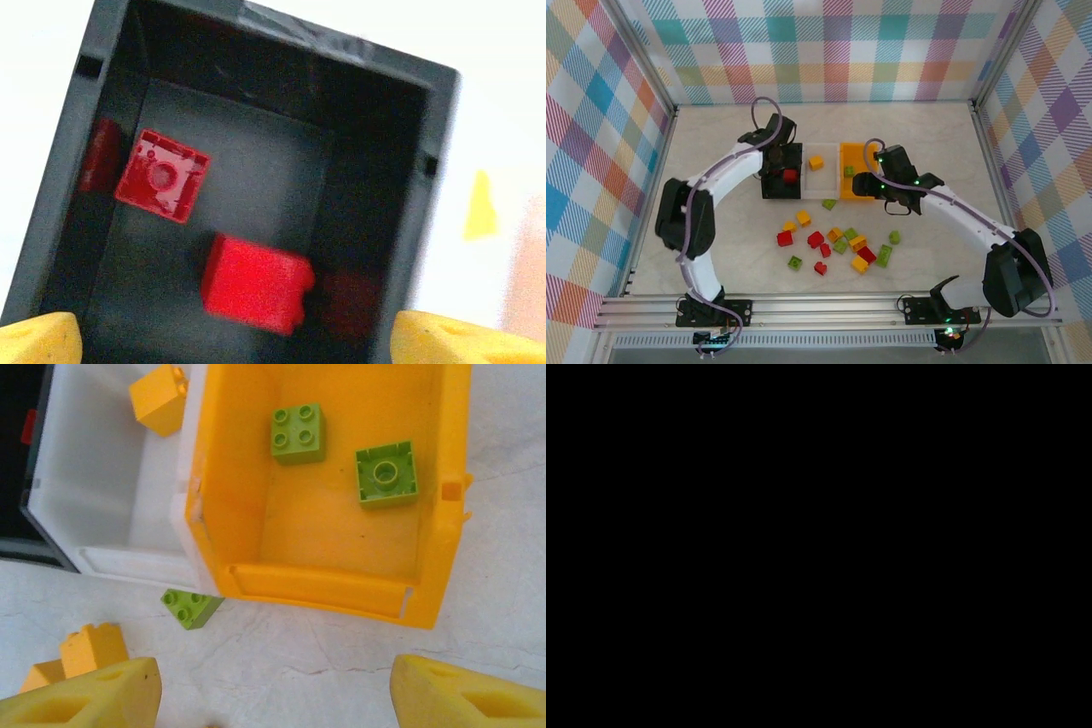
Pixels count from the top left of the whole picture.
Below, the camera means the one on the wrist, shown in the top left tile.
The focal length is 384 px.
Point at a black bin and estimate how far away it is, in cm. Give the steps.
Position in the image: (57, 217)
Endpoints: (44, 175), (412, 283)
Size in the image = √((412 − 44)² + (283 − 175)²) = 384 px
Physical size ≈ 11.7 cm
Depth = focal length × physical size ÷ size in the image = 384 × 11.7 ÷ 384 = 11.7 cm
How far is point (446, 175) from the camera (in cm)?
21.1
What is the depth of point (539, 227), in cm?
20.6
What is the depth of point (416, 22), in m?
0.21
